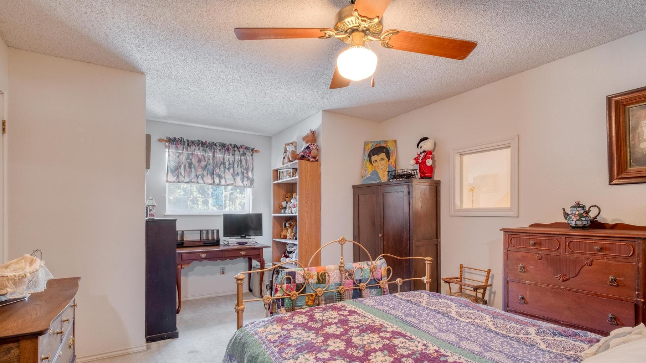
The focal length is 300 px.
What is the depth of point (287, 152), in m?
3.839
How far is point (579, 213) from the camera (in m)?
2.120
